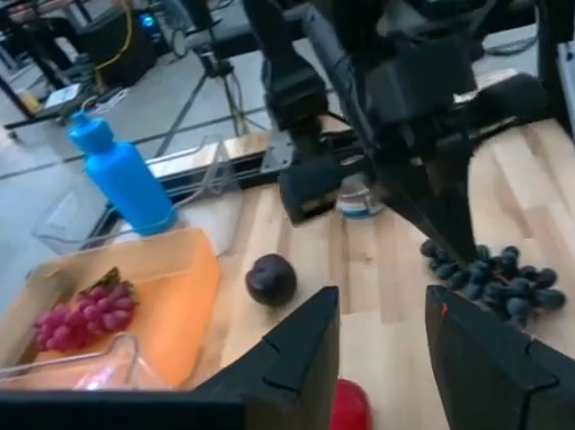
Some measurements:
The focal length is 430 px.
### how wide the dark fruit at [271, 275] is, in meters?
I'd estimate 0.06 meters.

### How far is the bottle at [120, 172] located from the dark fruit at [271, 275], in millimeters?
I'd say 288 millimeters.

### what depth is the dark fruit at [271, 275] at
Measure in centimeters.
Depth: 47 centimeters.

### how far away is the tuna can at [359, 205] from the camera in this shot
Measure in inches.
Roughly 22 inches.

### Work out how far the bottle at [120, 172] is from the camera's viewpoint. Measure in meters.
Its depth is about 0.58 meters.

